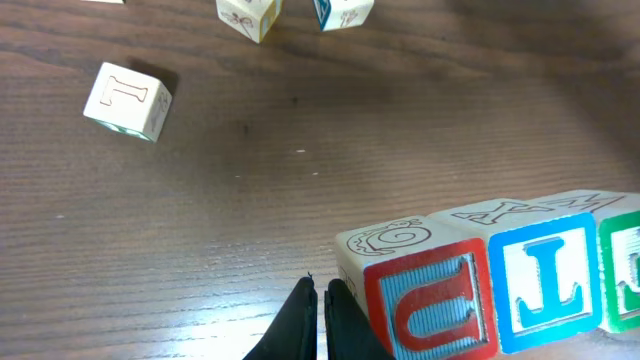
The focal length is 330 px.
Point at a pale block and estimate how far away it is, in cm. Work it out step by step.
Pixel: (130, 98)
Opposite edges: (119, 131), (138, 73)
Size in the image = sqrt((138 - 119)^2 + (131 - 73)^2) = 61 px
Real size: about 3.3 cm
Depth = focal length * real size / size in the image = 330 * 3.3 / 61 = 17.9 cm
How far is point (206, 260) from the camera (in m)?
0.198
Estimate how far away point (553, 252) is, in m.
0.088
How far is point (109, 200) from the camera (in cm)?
18.8
